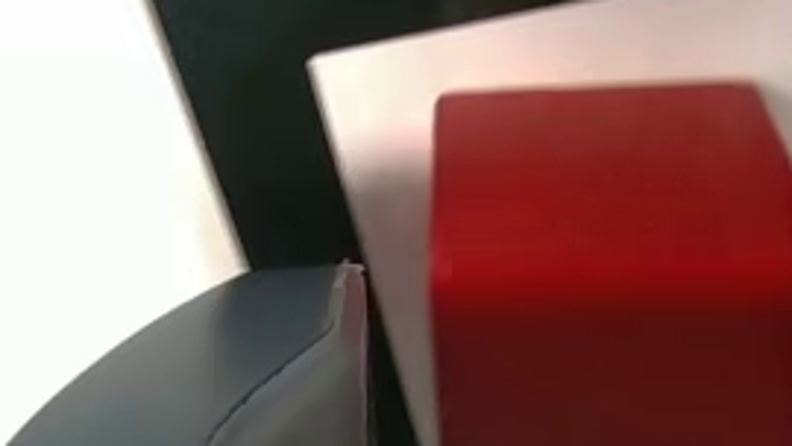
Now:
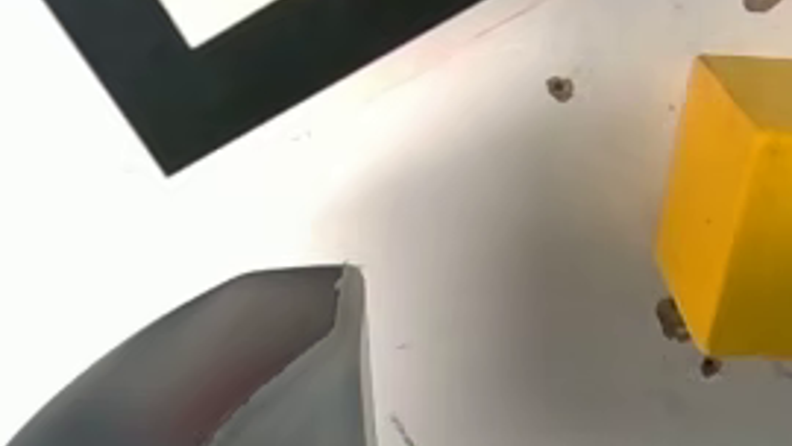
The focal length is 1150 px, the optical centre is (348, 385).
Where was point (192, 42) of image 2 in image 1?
[424, 445]
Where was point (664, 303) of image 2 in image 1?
out of view
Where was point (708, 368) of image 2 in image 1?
out of view
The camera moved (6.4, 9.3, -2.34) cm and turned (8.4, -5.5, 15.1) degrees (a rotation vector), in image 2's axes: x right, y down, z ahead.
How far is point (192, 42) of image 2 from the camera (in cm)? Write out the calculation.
Same point in image 1: (424, 445)
Lens distortion: small
Without the rotation = (424, 445) rotated by (-8.4, 5.5, -15.1) degrees = (573, 579)
Parallax in y = 579 - 42 = 537 px
Pixels from centre = 579 - 385 = 194 px
Depth = (focal length × move down - pixels from centre × move ahead) / parallax = (1150 × 9.3 - 194 × (-2.34)) / 537 = (10695 - (-453.96)) / 537 = 11148.96 / 537 = 20.8 cm
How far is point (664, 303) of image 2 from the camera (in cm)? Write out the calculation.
Same point in image 1: out of view, so can't triangulate
Depth ≈ 23.4 cm
